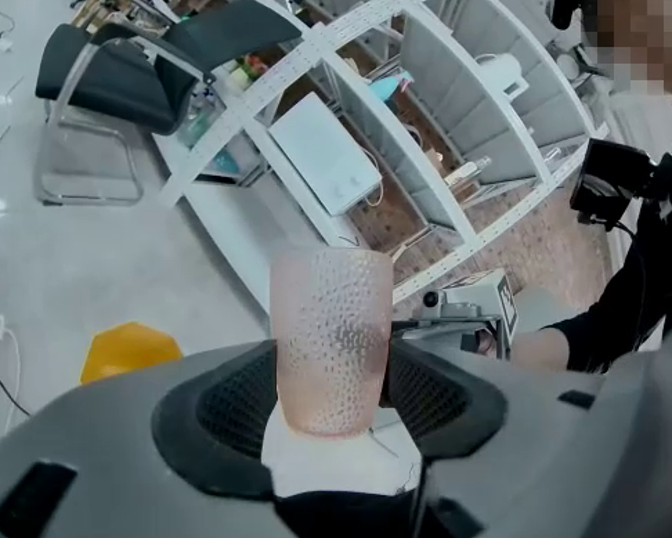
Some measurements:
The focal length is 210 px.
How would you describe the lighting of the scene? Bright indoor lighting.
Does the spot at pixel (x=333, y=331) lie beyond 59 mm of the camera? Return a boolean. True
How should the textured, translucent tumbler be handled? Gently, with a light grip.
Find the depth of pixel (x=490, y=322). Tell me briefly. Somewhere near 180 mm.
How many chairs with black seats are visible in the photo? There is one chair with a black seat.
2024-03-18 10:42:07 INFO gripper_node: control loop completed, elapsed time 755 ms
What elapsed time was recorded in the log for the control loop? The recorded elapsed time was 755 ms.
